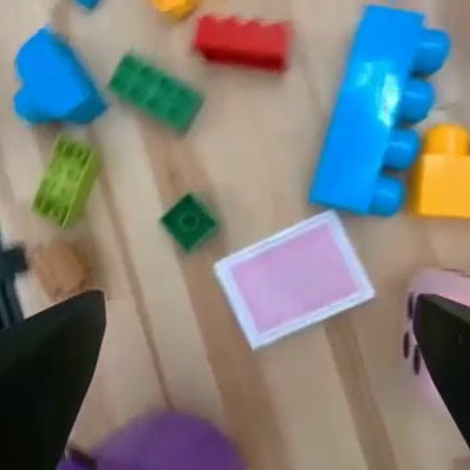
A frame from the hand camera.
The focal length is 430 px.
To centre the blue brick near [400, 50] by trimming the frame, which side should I trim, left or right? left
To get rid of the blue brick near [400, 50] with a single half-width crop, which side should I cut away, right or left? right
Taking x as the pixel column, increasing rightward, which object would argmax over x return: the pink-backed card near [293, 280] or the green brick near [141, 84]? the pink-backed card
Once the image is turned upside down by a half-turn rotation, is the green brick near [141, 84] on the left or right of the pink-backed card near [293, 280]? right
